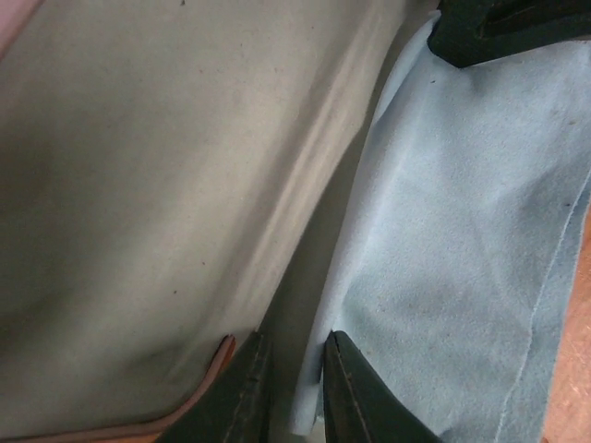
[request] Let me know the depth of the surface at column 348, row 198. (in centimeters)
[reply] 10.4
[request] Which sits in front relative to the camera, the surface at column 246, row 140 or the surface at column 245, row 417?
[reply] surface at column 245, row 417
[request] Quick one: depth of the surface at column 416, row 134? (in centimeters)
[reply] 10.6
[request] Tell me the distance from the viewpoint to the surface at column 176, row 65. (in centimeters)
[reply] 9.9
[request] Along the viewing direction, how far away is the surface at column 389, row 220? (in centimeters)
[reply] 10.2
